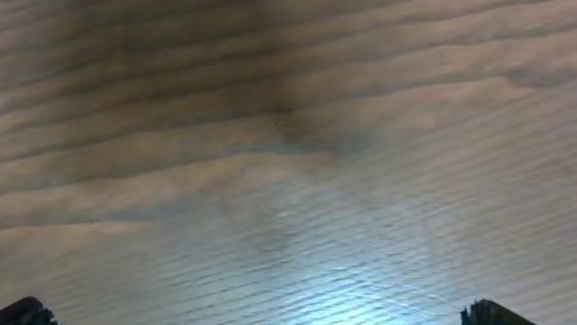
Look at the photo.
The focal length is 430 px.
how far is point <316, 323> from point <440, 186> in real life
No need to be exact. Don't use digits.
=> Eight centimetres
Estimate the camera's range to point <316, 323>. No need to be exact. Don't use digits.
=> Eighteen centimetres
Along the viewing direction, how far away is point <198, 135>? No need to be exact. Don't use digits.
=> Eighteen centimetres
